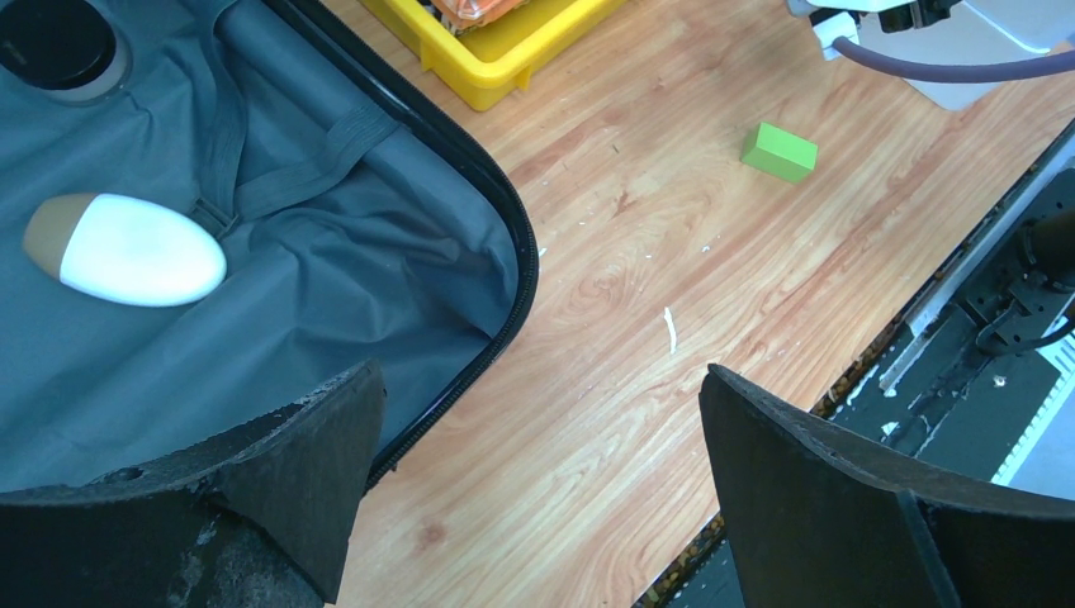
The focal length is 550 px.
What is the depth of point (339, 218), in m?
0.330
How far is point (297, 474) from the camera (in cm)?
9.5
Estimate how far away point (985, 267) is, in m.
0.447
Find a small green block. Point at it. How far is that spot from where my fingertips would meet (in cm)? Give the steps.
Where the fingertips would meet: pixel (542, 373), depth: about 14.9 cm
Small green block: pixel (777, 152), depth: about 41.9 cm
Forward = object depth - fingertip depth = 41.9 - 14.9 = 27.0 cm
Right of the fingertips: about 17.9 cm
Down from the fingertips: about -13.8 cm
Distance = sqrt(forward^2 + right^2 + down^2) = sqrt(27.0^2 + 17.9^2 + (-13.8)^2) = 35.2 cm
